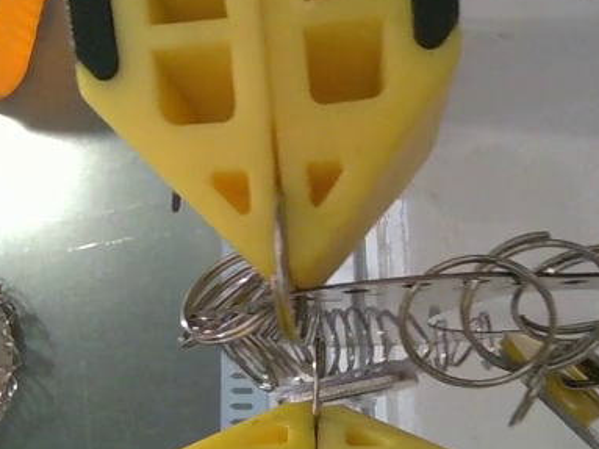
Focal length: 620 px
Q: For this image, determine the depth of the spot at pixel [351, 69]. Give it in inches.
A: 3.3
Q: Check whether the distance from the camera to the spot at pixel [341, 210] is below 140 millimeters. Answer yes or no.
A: yes
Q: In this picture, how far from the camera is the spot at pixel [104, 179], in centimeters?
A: 55.4
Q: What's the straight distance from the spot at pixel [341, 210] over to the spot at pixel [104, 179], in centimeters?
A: 50.8
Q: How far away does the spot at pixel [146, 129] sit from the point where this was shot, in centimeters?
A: 8.0
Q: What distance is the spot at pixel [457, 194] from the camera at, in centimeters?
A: 40.5
